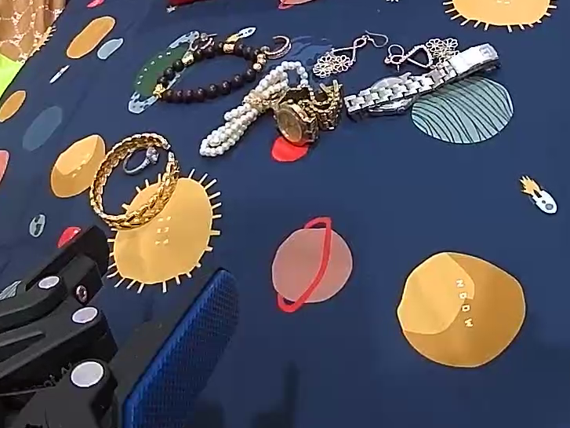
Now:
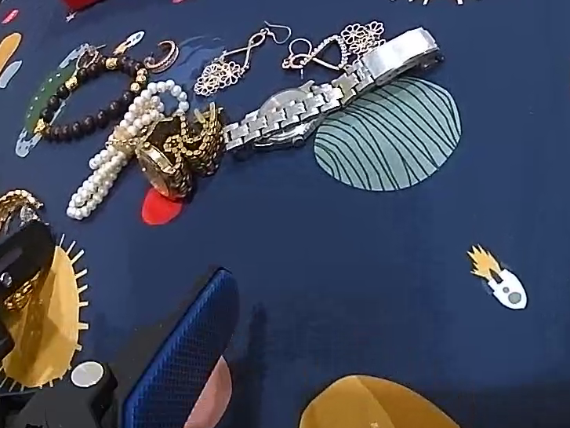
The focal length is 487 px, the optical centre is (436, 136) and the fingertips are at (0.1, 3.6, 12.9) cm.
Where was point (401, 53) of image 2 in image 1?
[472, 60]
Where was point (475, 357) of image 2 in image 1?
[525, 242]
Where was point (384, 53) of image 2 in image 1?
[460, 59]
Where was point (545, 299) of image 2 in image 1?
[568, 211]
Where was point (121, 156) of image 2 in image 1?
[253, 112]
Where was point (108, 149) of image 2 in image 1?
[244, 106]
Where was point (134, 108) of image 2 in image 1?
[268, 78]
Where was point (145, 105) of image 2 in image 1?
[277, 77]
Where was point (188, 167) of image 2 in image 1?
[318, 121]
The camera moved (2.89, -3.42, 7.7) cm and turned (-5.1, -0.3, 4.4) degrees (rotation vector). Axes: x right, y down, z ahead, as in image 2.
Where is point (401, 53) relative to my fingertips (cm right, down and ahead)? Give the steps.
Same point in image 1: (472, 60)
Lens distortion: small
Without the rotation = (472, 60) rotated by (5.1, 0.3, -4.4) degrees = (468, 12)
Disparity in x = 468 - 401 = 67 px
Pixels from centre = 468 - 436 = 32 px
Depth = (focal length * move right - pixels from centre * move ahead) / disparity = (487 * 2.89 - 32 * 7.7) / 67 = (1407.43 - 246.4) / 67 = 1161.03 / 67 = 17.3 cm
Right of the camera = (x - centre x) * depth / focal length = (401 - 436) * 17.3 / 487 = -1.2 cm
Down from the camera = (y - centre y) * depth / focal length = (53 - 136) * 17.3 / 487 = -2.9 cm
From the fingertips = (right, down, depth) - fingertips = (-1.2, -2.9, 17.3) - (0.1, 3.6, 12.9) = (-1.3, -6.5, 4.4) cm
Is that point where the fingertips would close? no
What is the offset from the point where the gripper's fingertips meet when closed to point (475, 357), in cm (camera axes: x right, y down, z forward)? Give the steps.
Same point in image 1: (525, 242)
Lens distortion: too large to triangulate
Depth by eye ~ 11.4 cm
Right of the camera ~ 1.0 cm
Down from the camera ~ 5.6 cm
From the fingertips = (right, down, depth) - fingertips = (1.0, 5.6, 11.4) - (0.1, 3.6, 12.9) = (0.9, 2.0, -1.5) cm
Is that point where the fingertips would close? maybe
